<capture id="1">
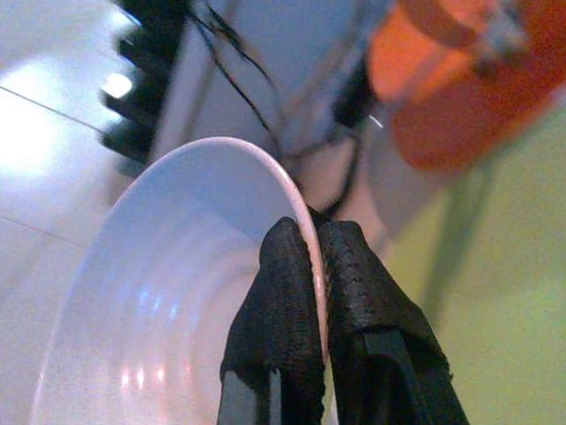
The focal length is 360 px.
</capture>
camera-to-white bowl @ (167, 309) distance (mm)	177
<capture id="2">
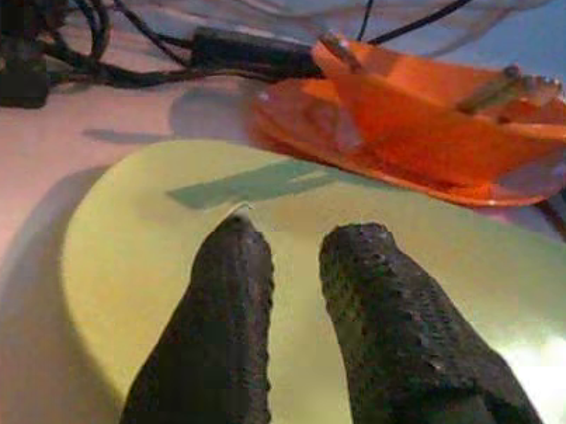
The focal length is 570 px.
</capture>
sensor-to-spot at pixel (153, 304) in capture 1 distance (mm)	178
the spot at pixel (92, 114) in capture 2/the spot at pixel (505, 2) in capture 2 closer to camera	spot at pixel (92, 114) in capture 2
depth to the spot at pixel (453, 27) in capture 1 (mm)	286
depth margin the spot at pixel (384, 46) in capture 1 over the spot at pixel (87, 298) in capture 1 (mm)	153
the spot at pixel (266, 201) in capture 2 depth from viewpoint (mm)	281
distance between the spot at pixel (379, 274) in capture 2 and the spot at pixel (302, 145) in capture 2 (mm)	274
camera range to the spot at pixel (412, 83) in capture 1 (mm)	288
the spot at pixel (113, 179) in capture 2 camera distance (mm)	246
